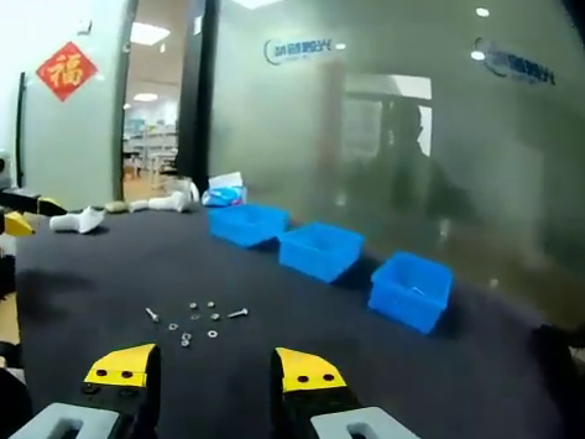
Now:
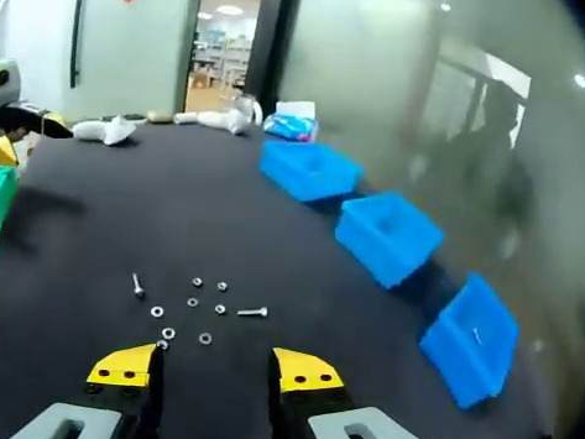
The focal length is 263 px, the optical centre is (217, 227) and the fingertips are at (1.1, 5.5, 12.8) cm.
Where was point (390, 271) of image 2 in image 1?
[329, 271]
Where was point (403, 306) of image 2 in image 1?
[347, 291]
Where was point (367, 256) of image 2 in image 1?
[308, 267]
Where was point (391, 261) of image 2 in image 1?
[328, 264]
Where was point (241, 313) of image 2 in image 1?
[230, 316]
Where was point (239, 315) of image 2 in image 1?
[229, 318]
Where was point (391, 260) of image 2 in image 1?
[328, 263]
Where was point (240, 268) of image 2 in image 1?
[217, 294]
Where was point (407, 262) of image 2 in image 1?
[341, 261]
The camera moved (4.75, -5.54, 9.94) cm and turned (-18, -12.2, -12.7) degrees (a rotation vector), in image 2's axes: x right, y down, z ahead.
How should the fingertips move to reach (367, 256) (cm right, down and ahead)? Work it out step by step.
In image 1: (308, 267)
Lens distortion: noticeable, but triangulation still works here
Corrected for the turn = (308, 267) rotated by (18, 12.2, 12.7) degrees = (372, 211)
Disparity in y = 211 - 256 = -45 px
Pixels from centre = 211 - 227 = -16 px
Depth = (focal length * move down - pixels from centre * move ahead) / disparity = (263 * (-5.54) - (-16) * 9.94) / (-45) = (-1457.02 - (-159.04)) / (-45) = -1297.98 / (-45) = 28.8 cm
Right of the camera ≈ 18.6 cm
Down from the camera ≈ 3.7 cm
Offset = (right, down, depth) - fingertips = (18.6, 3.7, 28.8) - (1.1, 5.5, 12.8) = (17.5, -1.8, 16.0) cm
Would the fingertips close on that exact spot? no
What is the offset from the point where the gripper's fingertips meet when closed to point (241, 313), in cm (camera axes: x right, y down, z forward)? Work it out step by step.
In image 1: (230, 316)
Lens distortion: small
Corrected for the turn = (230, 316) rotated by (18, 12.2, 12.7) degrees = (275, 239)
Disparity in y = 239 - 313 = -74 px
Pixels from centre = 239 - 227 = 12 px
Depth = (focal length * move down - pixels from centre * move ahead) / disparity = (263 * (-5.54) - 12 * 9.94) / (-74) = (-1457.02 - 119.28) / (-74) = -1576.3 / (-74) = 21.3 cm
Right of the camera ≈ 2.0 cm
Down from the camera ≈ 7.4 cm
Offset = (right, down, depth) - fingertips = (2.0, 7.4, 21.3) - (1.1, 5.5, 12.8) = (0.9, 1.9, 8.5) cm
Would the fingertips close on that exact spot? no
